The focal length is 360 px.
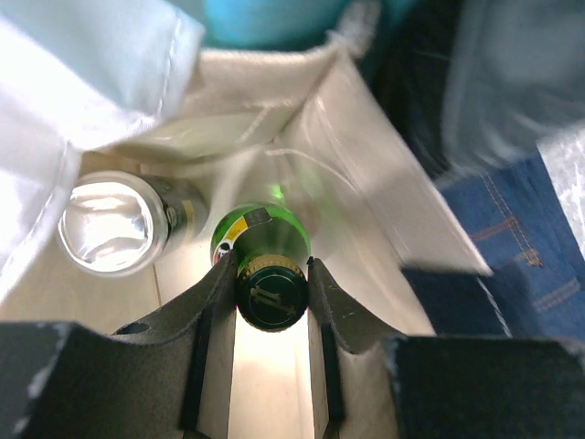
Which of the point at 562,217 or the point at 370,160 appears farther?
the point at 562,217

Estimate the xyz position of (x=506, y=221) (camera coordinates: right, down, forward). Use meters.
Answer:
(0.192, 0.000, 0.316)

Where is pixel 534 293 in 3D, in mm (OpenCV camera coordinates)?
(220, 64, 320)

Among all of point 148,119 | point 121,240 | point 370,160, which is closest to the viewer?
point 148,119

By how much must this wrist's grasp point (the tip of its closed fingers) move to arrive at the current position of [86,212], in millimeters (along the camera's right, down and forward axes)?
(-93, -22, 23)

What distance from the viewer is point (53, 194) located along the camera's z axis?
0.063m

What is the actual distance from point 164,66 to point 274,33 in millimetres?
22

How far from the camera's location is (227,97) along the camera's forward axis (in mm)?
85

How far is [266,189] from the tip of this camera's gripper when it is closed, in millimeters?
176

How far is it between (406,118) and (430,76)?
0.013 meters

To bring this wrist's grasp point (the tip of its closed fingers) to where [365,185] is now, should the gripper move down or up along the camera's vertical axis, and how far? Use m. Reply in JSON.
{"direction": "up", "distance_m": 0.028}

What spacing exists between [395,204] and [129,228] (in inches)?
5.30

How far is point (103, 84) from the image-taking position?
0.176ft

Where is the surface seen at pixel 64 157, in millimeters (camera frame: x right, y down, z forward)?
(-40, -11, 62)

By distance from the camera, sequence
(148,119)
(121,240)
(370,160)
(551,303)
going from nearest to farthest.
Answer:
(148,119)
(370,160)
(121,240)
(551,303)

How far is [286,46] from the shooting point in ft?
0.233

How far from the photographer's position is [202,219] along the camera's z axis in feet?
0.967

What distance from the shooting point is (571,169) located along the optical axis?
1.164 feet

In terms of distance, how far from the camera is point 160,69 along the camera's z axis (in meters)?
0.060

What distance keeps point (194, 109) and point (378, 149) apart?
0.148 feet

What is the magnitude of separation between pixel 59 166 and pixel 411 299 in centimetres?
10.2

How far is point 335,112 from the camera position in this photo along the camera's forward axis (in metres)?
0.086

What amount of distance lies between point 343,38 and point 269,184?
252mm

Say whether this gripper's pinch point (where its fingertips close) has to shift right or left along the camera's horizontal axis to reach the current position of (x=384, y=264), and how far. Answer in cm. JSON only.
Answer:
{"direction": "right", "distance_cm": 4.0}

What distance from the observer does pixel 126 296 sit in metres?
0.277

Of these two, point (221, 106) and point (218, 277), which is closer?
point (221, 106)

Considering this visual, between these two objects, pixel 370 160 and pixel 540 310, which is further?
pixel 540 310
